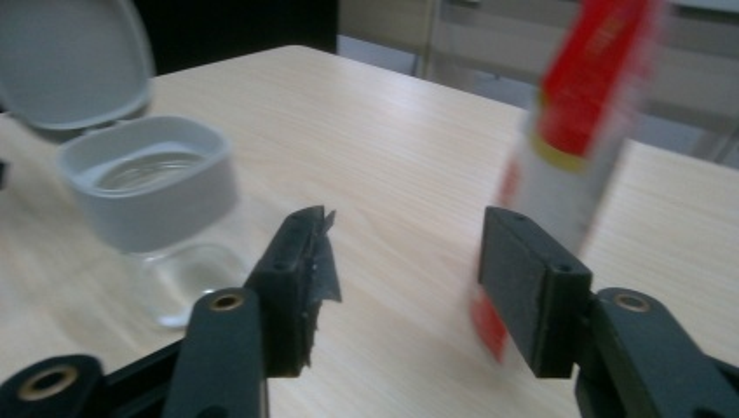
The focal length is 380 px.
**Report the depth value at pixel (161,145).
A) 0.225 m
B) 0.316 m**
A) 0.225 m

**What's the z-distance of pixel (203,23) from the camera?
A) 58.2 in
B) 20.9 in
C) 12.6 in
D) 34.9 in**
D) 34.9 in

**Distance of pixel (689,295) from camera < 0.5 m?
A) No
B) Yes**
B) Yes

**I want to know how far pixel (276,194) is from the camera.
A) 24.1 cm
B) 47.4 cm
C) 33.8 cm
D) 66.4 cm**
C) 33.8 cm

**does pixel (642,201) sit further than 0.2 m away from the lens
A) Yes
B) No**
A) Yes

